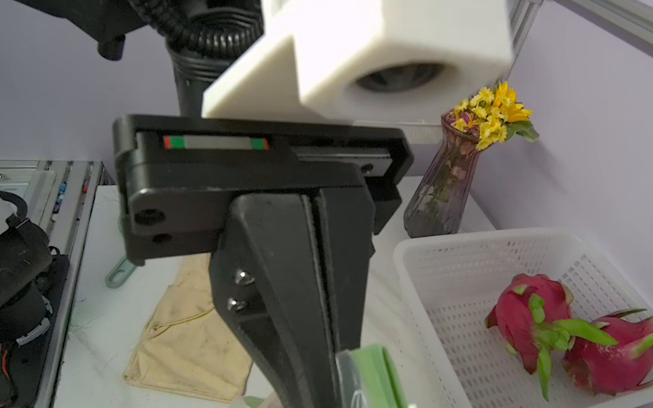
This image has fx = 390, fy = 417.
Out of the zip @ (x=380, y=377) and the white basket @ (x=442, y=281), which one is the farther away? The white basket sits farther back.
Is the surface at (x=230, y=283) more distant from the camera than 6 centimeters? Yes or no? Yes.
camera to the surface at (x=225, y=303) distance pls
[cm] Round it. The depth is 15 centimeters.
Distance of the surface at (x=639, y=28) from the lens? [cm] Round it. It's 50 centimeters away.
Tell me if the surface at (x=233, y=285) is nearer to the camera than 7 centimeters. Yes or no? No.
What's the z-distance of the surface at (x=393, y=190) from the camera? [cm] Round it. Looks like 17 centimeters.
